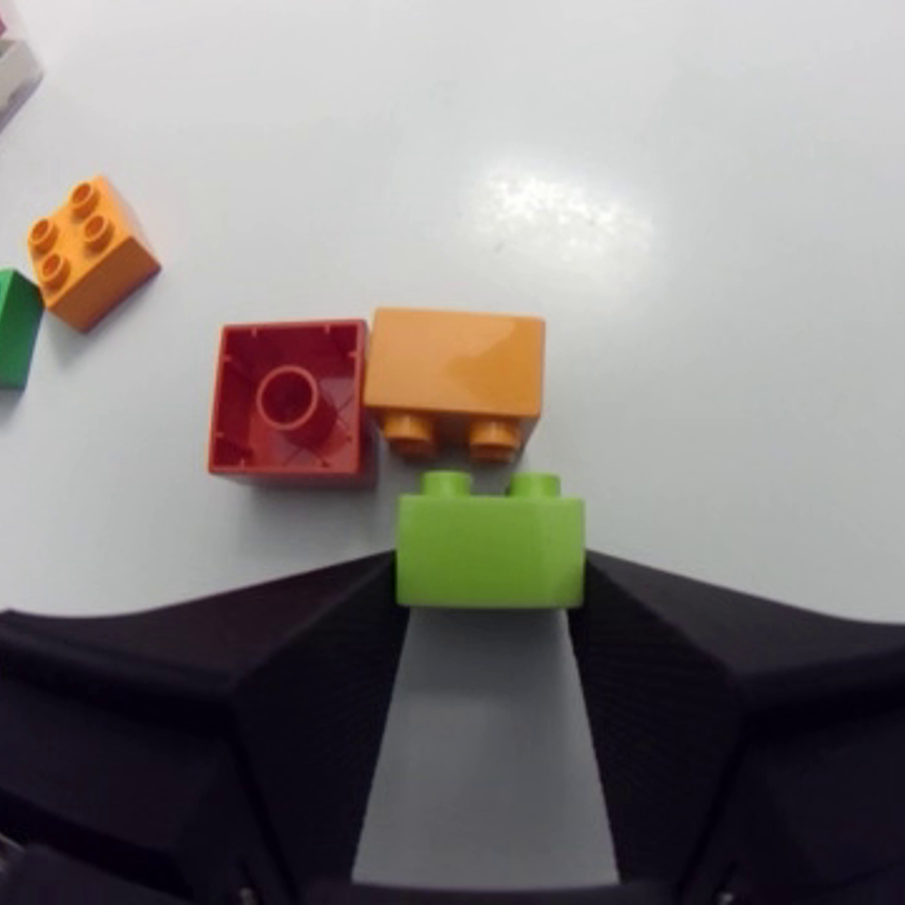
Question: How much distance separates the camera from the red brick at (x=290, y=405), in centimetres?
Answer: 11.6 centimetres.

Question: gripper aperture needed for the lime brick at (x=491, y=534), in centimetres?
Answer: 1.9 centimetres.

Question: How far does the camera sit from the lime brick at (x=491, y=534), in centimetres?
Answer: 9.5 centimetres.

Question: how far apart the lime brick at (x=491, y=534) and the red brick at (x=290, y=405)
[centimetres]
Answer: 5.2 centimetres.

